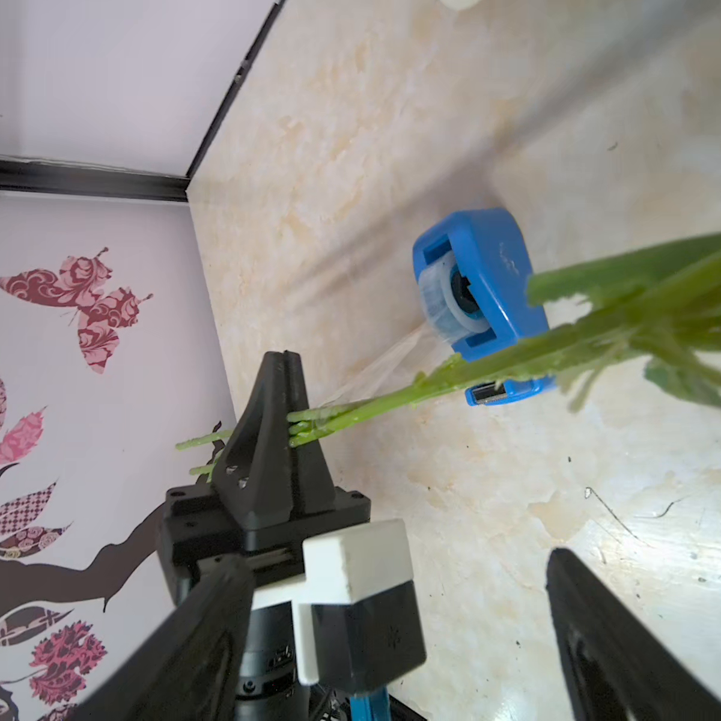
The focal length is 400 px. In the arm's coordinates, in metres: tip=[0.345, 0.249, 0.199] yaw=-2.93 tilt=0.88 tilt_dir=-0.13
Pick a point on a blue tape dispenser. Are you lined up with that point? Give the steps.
Blue tape dispenser: at (470, 256)
Spot straight below the gripper: (664, 399)
Error right in the image ≈ -0.093 m
Error up in the image ≈ 0.070 m
Image right, in the arm's axes = (cos(yaw), sin(yaw)) = (cos(-2.93), sin(-2.93)) = (-0.978, -0.210)
Image up, in the arm's axes = (-sin(yaw), cos(yaw)) = (0.210, -0.978)
Move = error right × image right + error up × image up = -0.093 × (-0.978, -0.210) + 0.070 × (0.210, -0.978) = (0.106, -0.049) m
Target = tip + move = (0.345, 0.249) + (0.106, -0.049) = (0.451, 0.200) m
Length of the move = √(0.106² + (-0.049)²) = 0.117 m
Lined up (within 0.02 m)? 0.117 ≥ 0.02, so no
